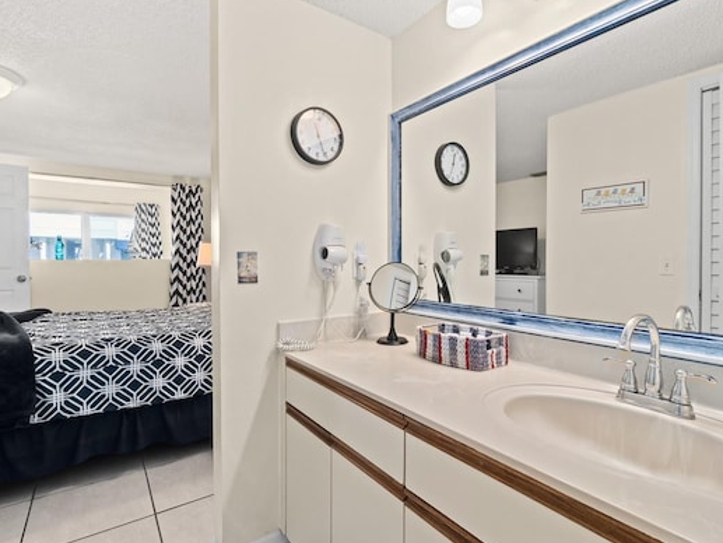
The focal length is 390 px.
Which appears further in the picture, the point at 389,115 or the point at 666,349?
the point at 389,115

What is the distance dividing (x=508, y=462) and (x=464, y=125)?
1.38 meters

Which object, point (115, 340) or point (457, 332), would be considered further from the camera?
point (115, 340)

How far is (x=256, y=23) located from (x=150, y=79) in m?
1.41

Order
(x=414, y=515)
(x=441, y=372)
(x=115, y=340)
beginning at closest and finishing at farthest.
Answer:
(x=414, y=515) → (x=441, y=372) → (x=115, y=340)

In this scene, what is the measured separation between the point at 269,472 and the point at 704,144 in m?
1.85

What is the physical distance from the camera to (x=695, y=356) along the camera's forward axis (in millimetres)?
969

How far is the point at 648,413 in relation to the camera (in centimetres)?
92

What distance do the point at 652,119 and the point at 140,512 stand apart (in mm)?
2634

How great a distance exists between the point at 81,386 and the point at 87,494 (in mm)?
550

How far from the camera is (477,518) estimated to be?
805 millimetres

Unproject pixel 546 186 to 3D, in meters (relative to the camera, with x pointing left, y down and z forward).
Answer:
(-0.66, -0.30, 1.37)

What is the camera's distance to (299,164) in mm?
1721

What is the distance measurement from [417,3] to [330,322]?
4.81 ft

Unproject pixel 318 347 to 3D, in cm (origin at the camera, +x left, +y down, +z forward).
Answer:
(18, 32, 169)

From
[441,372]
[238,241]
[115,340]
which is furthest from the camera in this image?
[115,340]

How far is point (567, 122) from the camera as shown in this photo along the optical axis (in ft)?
4.31

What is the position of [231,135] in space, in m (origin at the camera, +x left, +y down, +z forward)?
(0.50, -0.53, 1.55)

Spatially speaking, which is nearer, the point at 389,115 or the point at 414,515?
the point at 414,515

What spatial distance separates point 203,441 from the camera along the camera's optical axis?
8.97 ft

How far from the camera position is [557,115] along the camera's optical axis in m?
1.34

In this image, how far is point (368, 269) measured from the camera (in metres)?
1.94

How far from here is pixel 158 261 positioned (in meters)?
5.40
